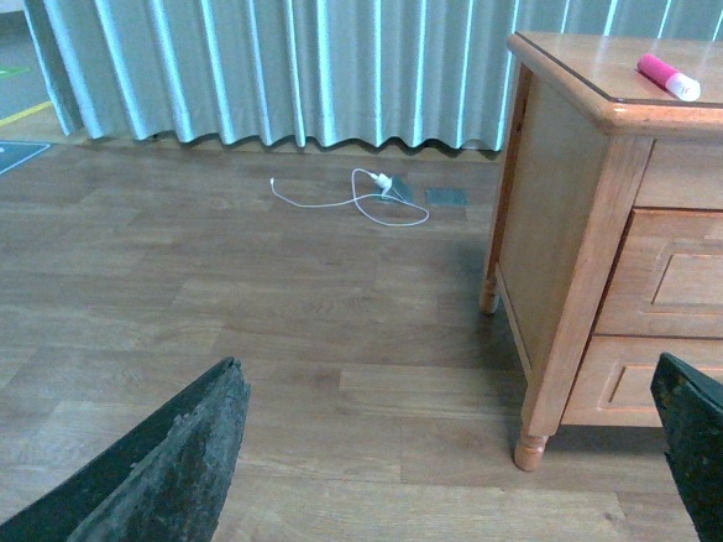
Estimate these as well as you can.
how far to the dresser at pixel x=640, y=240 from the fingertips 427 mm
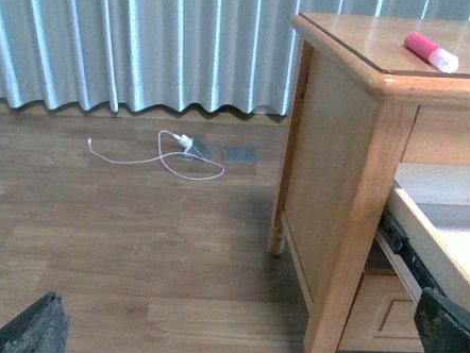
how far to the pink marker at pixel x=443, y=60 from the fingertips 403 mm
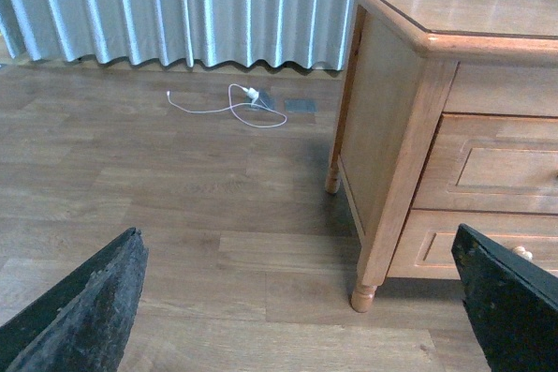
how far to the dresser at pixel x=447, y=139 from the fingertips 427 mm
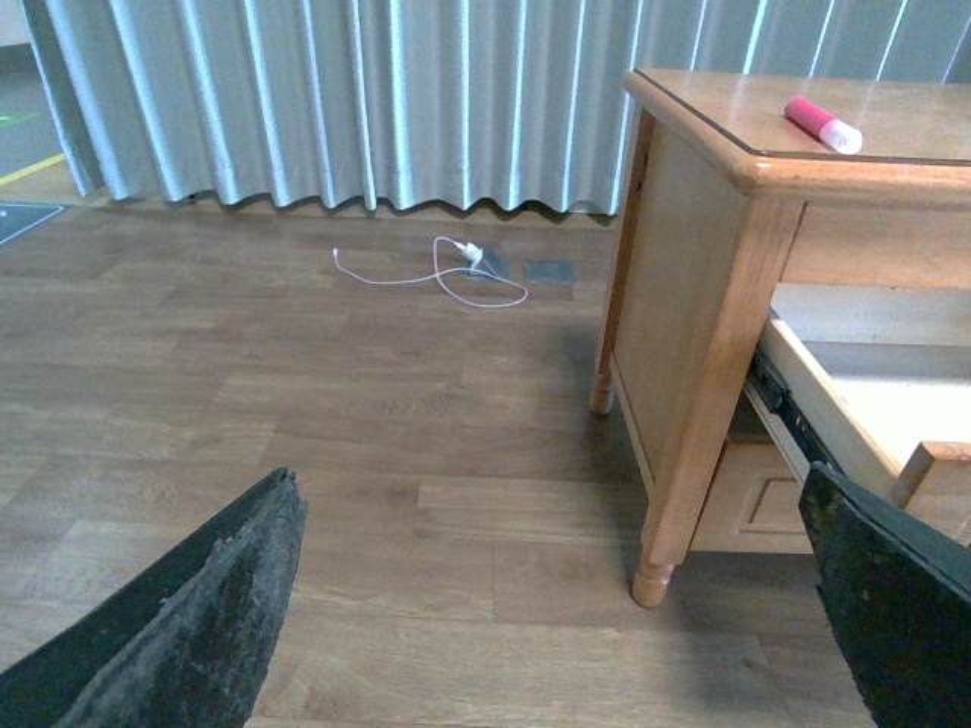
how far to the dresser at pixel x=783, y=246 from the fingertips 394 mm
